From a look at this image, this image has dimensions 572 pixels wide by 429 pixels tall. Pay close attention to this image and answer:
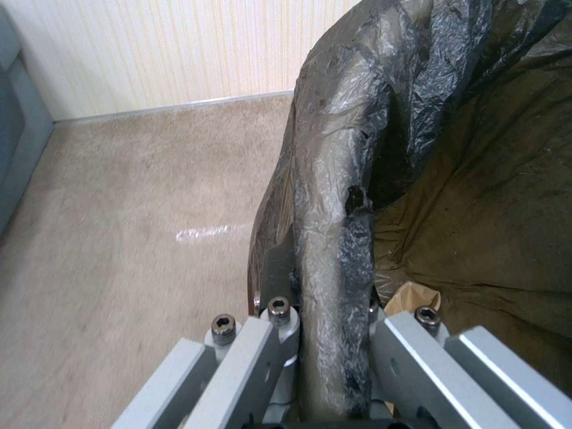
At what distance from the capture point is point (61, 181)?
2.654ft

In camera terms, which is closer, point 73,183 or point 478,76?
point 478,76

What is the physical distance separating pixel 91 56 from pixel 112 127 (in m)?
0.16

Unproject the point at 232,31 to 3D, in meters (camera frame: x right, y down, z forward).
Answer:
(-0.151, -0.412, 0.860)

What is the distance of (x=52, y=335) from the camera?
578mm

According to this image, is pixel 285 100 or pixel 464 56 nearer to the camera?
pixel 464 56

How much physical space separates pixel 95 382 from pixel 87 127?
66.0cm

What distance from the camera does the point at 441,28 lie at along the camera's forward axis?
0.380 ft

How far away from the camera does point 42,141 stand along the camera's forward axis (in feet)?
2.79

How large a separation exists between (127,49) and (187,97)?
0.640 feet

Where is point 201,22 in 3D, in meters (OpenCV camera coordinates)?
(-0.237, -0.419, 0.833)

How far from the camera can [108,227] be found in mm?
727

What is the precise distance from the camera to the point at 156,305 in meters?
0.62

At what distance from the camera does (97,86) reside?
89.6cm

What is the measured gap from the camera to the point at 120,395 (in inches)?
20.67

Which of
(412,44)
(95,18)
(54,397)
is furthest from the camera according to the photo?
(95,18)

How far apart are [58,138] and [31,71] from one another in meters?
0.15

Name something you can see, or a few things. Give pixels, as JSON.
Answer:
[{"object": "liner", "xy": [333, 238]}]
